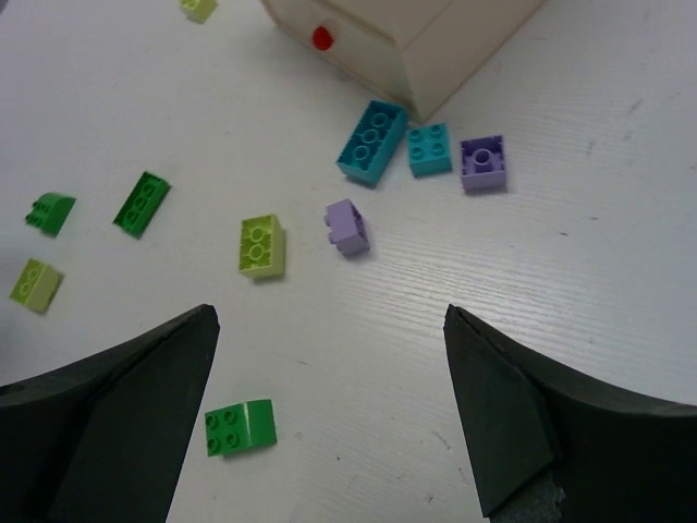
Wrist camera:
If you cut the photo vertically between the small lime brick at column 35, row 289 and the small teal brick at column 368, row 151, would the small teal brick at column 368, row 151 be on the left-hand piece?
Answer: no
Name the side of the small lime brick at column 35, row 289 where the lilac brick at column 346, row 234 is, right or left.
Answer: right
